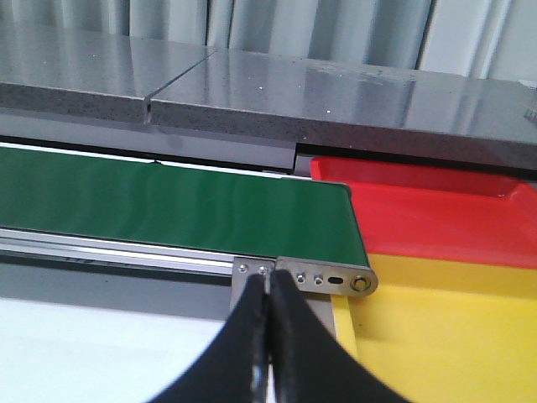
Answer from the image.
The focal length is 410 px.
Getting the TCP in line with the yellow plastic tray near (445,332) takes 151 millimeters right and 170 millimeters down.
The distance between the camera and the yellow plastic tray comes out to 362 millimeters.
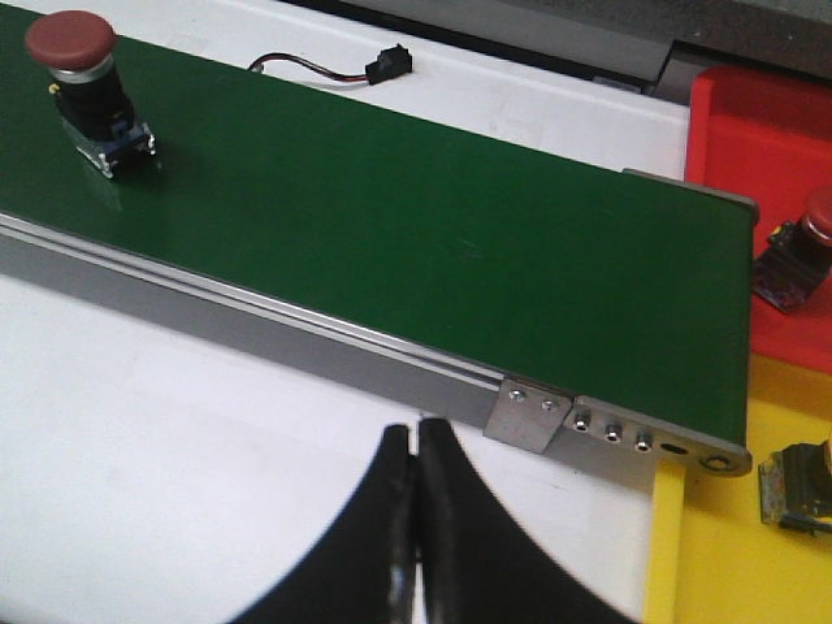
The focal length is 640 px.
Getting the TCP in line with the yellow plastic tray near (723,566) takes 149 millimeters right and 165 millimeters down.
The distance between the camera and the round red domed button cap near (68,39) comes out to 281 millimeters.
